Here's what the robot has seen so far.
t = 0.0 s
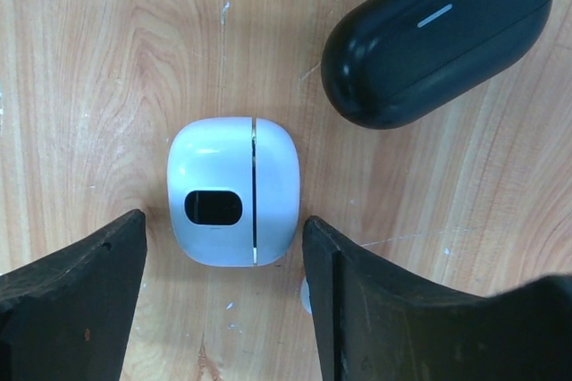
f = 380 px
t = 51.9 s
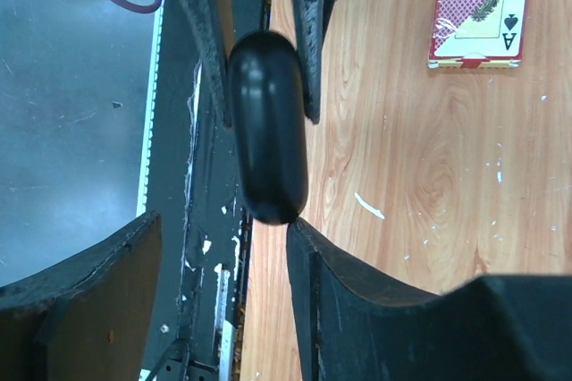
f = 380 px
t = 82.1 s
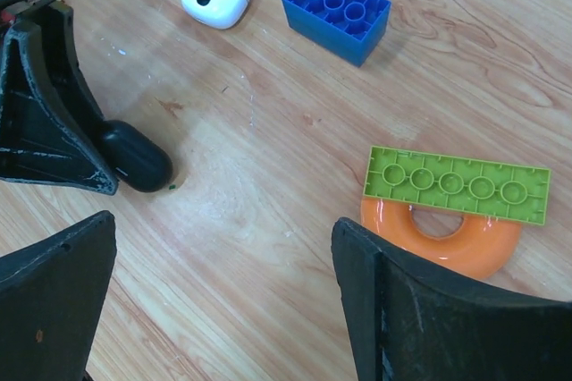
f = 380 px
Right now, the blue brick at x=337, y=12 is 17.6 cm from the gripper tips.
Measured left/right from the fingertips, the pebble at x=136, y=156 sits 6.7 cm left.
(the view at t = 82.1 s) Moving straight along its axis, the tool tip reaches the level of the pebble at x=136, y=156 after 10.4 cm.
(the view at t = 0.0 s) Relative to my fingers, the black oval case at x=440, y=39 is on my right.
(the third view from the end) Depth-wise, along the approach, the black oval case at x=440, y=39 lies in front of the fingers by 1.5 cm.
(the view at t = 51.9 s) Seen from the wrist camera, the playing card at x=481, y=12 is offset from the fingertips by 19.9 cm right.
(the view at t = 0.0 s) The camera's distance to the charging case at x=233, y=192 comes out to 13.4 cm.
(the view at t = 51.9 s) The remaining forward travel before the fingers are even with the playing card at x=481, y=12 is 21.3 cm.
